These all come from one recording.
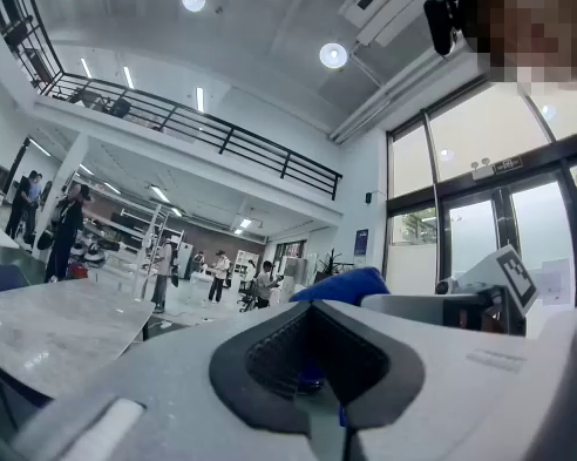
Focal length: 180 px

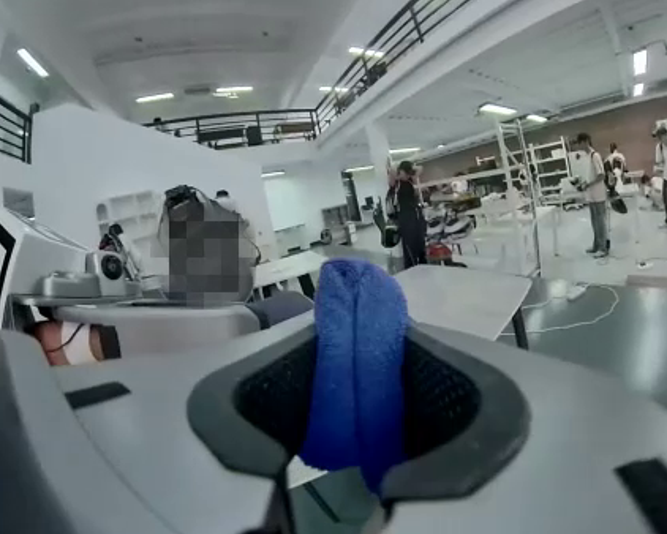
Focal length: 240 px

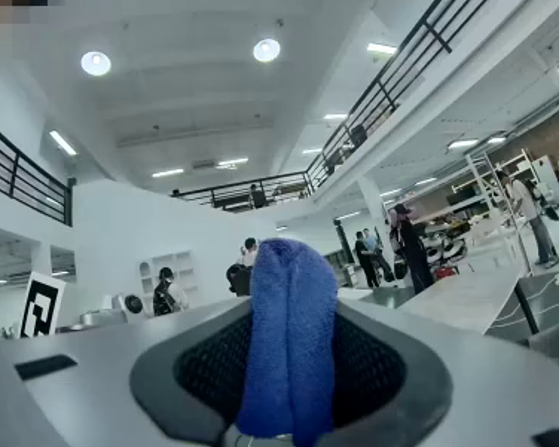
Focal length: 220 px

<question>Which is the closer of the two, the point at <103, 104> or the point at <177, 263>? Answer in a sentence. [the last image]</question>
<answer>I'd say the point at <177, 263>.</answer>
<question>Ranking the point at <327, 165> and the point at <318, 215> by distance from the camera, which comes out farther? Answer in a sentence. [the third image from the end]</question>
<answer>The point at <327, 165> is the farther one.</answer>
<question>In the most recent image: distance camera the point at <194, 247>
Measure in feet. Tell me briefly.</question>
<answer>About 13.1 feet.</answer>
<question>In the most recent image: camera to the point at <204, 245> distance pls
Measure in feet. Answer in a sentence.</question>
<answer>I'd estimate 13.3 feet.</answer>
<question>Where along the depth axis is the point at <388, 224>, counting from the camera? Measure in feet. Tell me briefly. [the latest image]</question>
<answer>Somewhere near 13.0 feet.</answer>
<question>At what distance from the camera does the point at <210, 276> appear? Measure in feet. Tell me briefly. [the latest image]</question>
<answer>Approximately 13.0 feet.</answer>
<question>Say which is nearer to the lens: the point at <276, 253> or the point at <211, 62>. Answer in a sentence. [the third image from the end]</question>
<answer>It looks like the point at <211, 62> is nearer.</answer>
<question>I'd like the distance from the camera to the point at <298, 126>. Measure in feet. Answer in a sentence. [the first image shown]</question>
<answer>I'd estimate 12.8 feet.</answer>
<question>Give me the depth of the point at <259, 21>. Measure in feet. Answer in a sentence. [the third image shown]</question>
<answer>The depth is 11.3 feet.</answer>
